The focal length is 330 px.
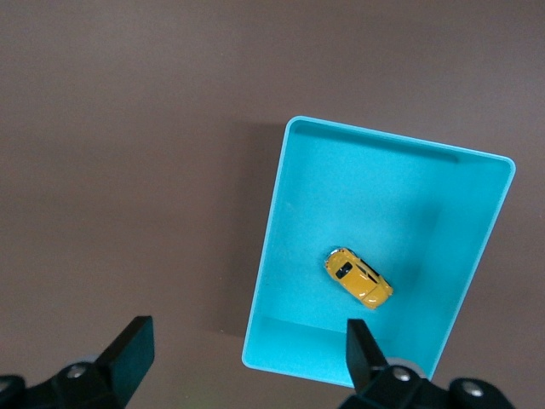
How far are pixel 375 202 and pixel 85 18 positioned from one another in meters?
0.45

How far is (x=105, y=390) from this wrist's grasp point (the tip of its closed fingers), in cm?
7.6

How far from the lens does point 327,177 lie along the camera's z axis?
0.45 m

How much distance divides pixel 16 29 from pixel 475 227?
62.5 cm

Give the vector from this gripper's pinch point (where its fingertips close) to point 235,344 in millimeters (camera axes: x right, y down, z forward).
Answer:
(-53, 167, 374)

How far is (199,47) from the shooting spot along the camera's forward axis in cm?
41.8

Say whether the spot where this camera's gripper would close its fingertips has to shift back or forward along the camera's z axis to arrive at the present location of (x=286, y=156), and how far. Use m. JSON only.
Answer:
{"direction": "forward", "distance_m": 0.283}

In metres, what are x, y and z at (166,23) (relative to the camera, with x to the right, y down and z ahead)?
(-0.136, -0.230, 0.413)

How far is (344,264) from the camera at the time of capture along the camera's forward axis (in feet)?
1.50

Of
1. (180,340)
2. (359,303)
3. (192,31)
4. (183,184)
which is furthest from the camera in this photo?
(180,340)

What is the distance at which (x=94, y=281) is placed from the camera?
1.710 ft

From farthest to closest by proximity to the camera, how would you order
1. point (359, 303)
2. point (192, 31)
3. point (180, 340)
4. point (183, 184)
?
point (180, 340), point (359, 303), point (183, 184), point (192, 31)

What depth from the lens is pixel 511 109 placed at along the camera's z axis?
1.366 ft

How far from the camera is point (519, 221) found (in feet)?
1.49

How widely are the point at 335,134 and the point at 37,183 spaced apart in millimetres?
437

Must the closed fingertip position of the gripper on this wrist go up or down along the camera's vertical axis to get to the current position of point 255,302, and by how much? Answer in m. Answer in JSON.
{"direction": "down", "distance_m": 0.062}

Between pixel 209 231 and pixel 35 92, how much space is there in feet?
0.99

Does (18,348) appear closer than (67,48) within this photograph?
No

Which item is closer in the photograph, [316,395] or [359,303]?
[359,303]

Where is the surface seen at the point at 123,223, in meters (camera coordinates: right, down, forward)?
(-0.225, 0.027, 0.491)

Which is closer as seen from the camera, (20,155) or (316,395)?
(20,155)

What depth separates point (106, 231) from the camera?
0.50 metres

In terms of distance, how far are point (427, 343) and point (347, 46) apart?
39.9cm

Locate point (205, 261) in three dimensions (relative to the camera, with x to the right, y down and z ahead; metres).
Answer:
(-0.104, 0.084, 0.499)

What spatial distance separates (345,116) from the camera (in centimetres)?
43.1

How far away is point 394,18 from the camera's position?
15.60 inches

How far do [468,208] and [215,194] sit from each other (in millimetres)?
329
